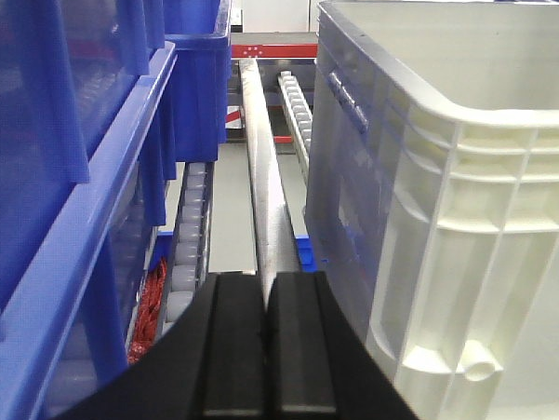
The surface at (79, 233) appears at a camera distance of 203 millimetres.
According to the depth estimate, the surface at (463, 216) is 194 millimetres from the camera.
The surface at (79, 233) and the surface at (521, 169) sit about 185 millimetres from each other.
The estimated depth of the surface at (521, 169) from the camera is 181 millimetres.
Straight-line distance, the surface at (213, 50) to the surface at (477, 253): 430 millimetres.
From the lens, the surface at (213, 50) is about 542 millimetres away.
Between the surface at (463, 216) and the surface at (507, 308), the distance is 65 millimetres.
